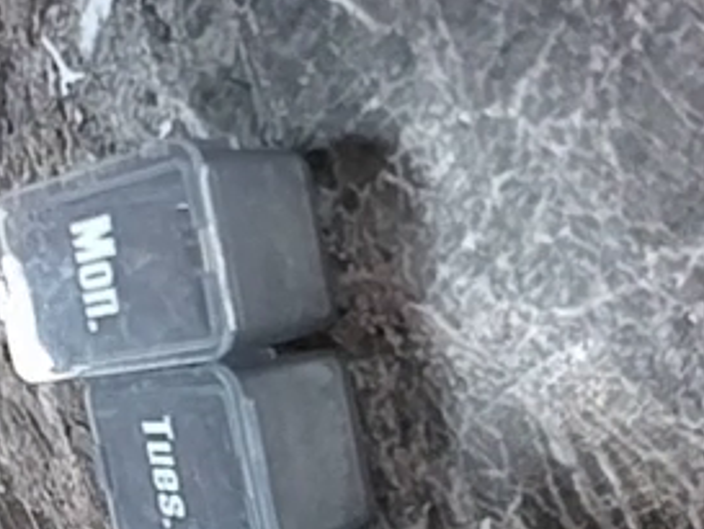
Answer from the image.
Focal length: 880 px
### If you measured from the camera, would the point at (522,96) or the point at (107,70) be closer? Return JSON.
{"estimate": "point at (522,96)"}

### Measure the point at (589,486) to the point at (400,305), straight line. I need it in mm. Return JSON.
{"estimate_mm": 34}

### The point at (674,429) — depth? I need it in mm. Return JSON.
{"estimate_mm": 94}

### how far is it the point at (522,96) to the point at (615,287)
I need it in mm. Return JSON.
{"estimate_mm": 25}

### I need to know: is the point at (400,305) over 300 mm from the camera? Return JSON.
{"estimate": false}

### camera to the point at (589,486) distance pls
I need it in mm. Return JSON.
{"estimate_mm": 102}

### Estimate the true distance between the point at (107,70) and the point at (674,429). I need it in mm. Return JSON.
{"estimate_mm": 116}

